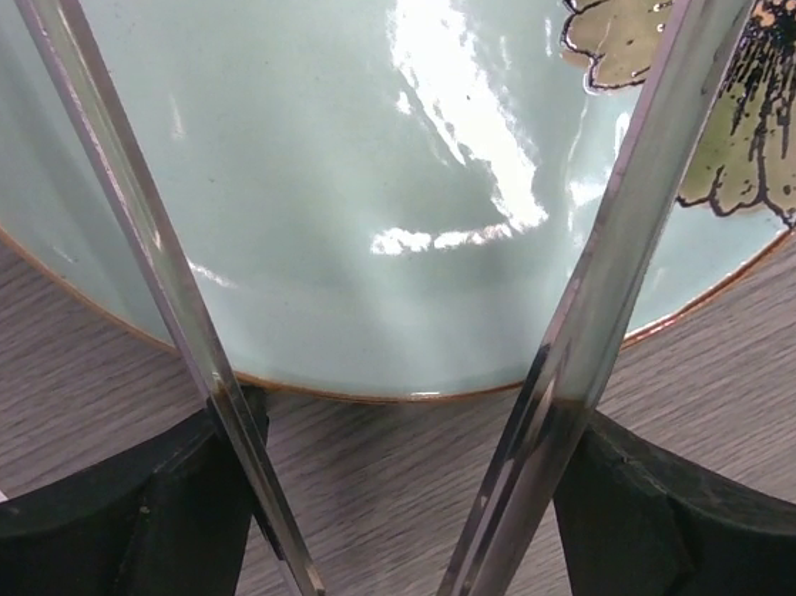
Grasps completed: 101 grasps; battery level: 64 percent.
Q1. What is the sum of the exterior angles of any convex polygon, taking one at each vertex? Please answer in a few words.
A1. Exactly 360 degrees

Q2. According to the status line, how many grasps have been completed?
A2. A total of 101 grasps have been completed.

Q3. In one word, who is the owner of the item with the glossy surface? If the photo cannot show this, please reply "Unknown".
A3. Unknown

Q4. What's the horizontal offset of the pale green plate at (380, 198) from the tool tip in this view?
A4. Around 0.4 cm left.

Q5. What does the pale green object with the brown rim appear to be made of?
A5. It appears to be made of glazed ceramic.

Q6. What distance separates the pale green plate at (380, 198) from the camera?
A6. 12.5 cm.

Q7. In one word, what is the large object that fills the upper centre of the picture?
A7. Plate

